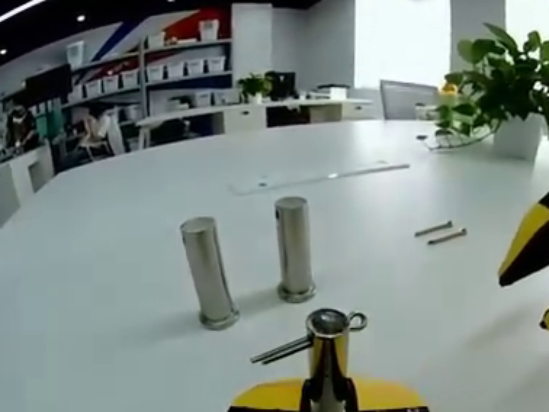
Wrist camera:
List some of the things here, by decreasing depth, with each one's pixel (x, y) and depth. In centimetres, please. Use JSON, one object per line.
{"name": "white storage bin", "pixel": [201, 99], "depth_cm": 440.0}
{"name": "white storage bin", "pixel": [215, 64], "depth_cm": 430.9}
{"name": "white storage bin", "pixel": [193, 67], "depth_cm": 415.7}
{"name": "white storage bin", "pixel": [208, 29], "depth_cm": 399.3}
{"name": "white storage bin", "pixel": [156, 73], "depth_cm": 391.3}
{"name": "green potted plant", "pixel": [253, 87], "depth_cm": 301.4}
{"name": "white cabinet", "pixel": [241, 118], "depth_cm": 263.4}
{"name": "office chair", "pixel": [400, 100], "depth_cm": 153.9}

